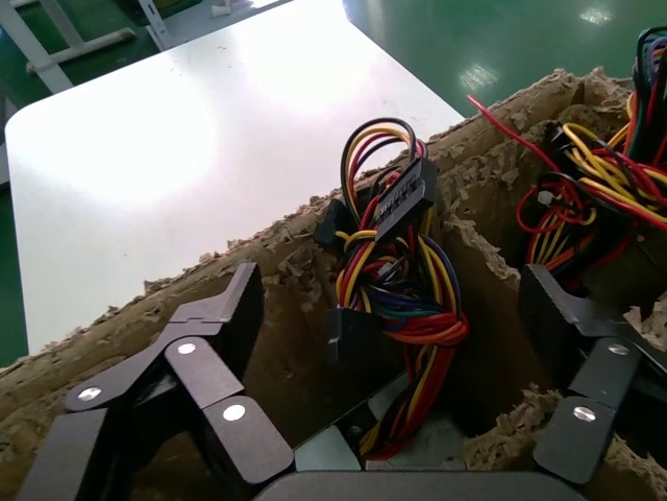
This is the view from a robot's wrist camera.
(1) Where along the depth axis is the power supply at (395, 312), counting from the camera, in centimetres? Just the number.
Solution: 17.5
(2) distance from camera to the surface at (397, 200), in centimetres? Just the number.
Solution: 16.7
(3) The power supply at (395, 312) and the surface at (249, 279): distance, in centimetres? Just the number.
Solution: 6.3
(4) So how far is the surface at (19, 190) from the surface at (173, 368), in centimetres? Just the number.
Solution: 70.2
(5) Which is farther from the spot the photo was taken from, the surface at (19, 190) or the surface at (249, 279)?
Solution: surface at (19, 190)
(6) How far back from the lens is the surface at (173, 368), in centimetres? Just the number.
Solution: 10.0
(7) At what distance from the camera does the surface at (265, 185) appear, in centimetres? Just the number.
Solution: 56.6
